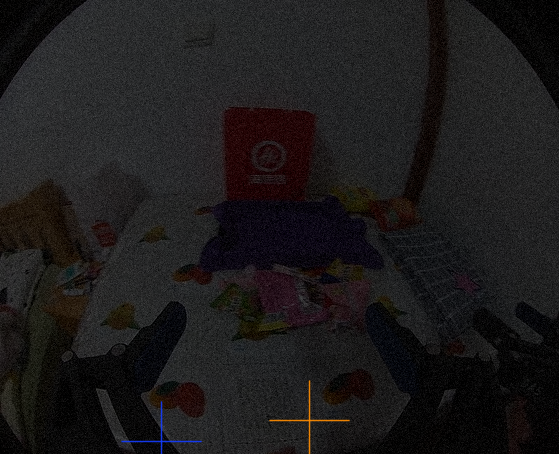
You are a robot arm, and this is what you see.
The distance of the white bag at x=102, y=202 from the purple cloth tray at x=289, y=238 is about fifty-five centimetres.
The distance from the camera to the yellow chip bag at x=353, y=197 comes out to sixty-one centimetres.
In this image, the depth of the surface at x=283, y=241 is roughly forty-nine centimetres.
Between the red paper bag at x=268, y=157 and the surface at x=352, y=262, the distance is thirty-two centimetres.
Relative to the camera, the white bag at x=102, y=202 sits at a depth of forty-six centimetres.
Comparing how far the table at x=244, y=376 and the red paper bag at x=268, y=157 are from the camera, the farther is the red paper bag.
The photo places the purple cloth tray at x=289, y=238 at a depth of fifty centimetres.
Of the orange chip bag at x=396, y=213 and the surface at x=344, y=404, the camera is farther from the orange chip bag at x=396, y=213.
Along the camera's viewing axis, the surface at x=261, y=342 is thirty centimetres out.
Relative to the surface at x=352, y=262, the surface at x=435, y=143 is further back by fourteen centimetres.
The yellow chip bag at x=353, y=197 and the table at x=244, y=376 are fifty-six centimetres apart.
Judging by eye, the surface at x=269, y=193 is fifty-eight centimetres from the camera.
